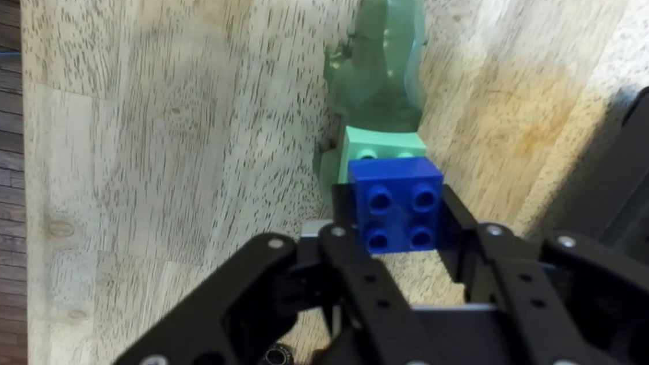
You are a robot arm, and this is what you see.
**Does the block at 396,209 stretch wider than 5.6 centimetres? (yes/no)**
no

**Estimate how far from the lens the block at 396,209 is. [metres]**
0.149

